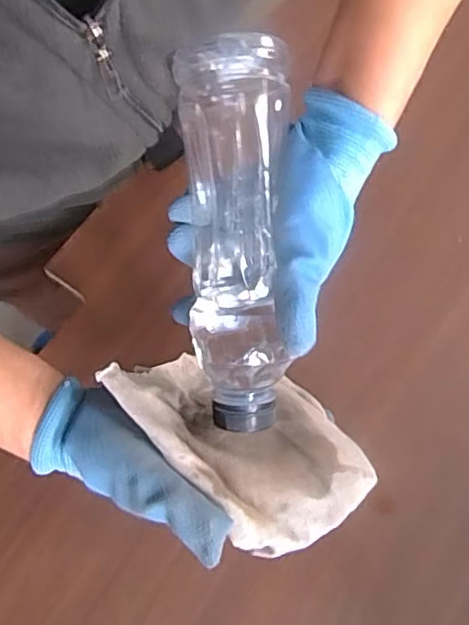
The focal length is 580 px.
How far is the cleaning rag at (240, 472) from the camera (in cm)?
37.1
